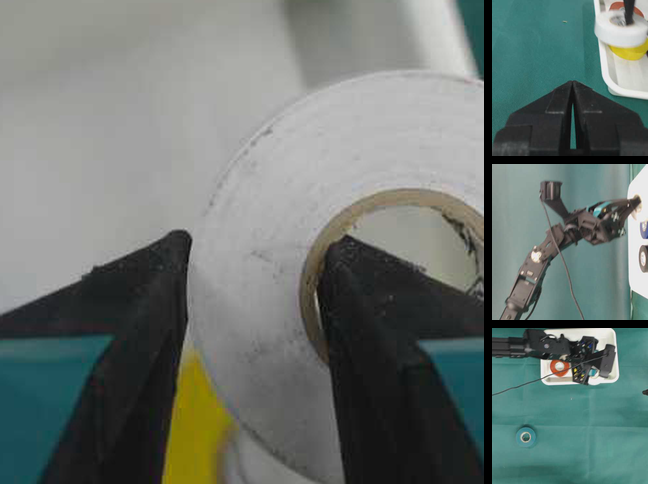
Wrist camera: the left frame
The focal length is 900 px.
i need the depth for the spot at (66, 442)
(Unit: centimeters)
The camera is 8.5 centimeters from the spot at (66, 442).

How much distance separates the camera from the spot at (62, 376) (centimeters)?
I'd say 9.0 centimeters.

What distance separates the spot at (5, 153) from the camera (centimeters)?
It's about 25.3 centimeters away.

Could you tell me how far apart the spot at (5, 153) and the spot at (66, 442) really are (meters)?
Roughly 0.182 meters in a straight line.

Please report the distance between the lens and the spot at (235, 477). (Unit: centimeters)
22.2 centimeters or so.

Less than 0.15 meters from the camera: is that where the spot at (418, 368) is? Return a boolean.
True

